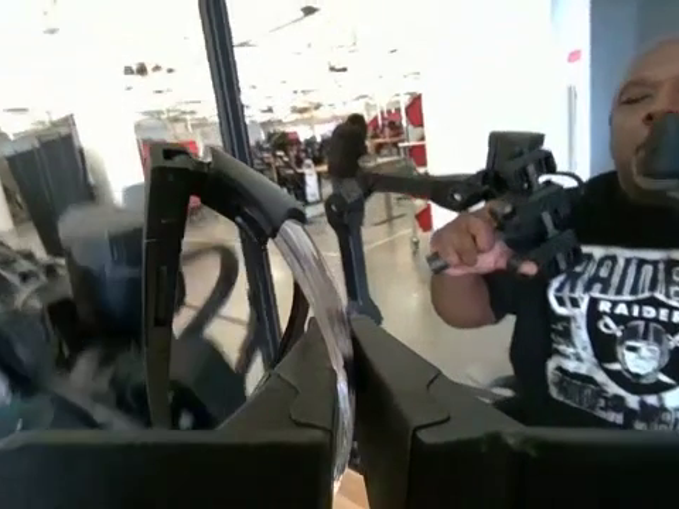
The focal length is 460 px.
Q1. From the camera, how far is the spot at 14,362, in mm?
A1. About 190mm.

Q2. Depth reading at the spot at 362,306, in mm?
A2. About 987mm.

Q3. Guess how far the spot at 406,355 is from the lens. (Unit: mm)
A3. About 83mm.

